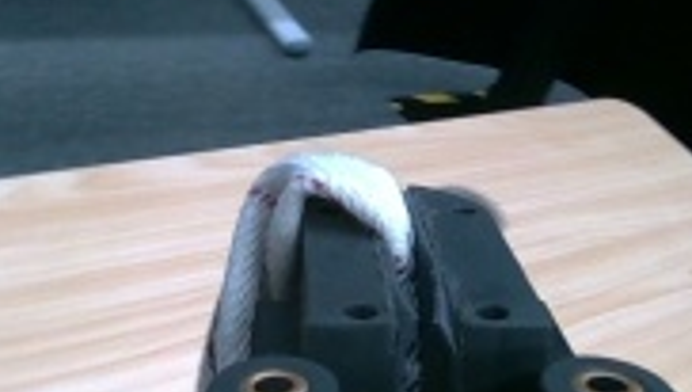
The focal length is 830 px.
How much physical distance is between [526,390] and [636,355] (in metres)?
0.42

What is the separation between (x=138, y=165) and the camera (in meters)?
0.46

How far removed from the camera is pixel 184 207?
0.44m

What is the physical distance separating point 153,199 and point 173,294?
66 mm

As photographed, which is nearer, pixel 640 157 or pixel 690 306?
pixel 690 306

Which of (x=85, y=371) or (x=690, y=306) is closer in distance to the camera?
(x=85, y=371)

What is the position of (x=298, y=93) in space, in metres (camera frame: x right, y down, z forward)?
(-0.098, -0.208, 1.685)

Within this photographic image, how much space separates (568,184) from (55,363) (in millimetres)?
368

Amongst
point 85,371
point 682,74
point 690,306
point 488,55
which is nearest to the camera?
point 85,371

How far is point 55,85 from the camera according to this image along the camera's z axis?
147.4 cm

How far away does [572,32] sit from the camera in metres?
1.46

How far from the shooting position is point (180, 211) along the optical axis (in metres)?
0.44

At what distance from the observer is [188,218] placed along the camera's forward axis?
0.44 metres

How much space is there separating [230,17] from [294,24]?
0.14 m

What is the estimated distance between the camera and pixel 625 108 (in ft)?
2.25

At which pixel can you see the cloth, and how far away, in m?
(328,184), 0.094 m

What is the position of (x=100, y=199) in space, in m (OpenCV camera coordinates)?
(-0.128, 0.002, 0.426)

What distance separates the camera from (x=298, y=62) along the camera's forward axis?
177.8 centimetres
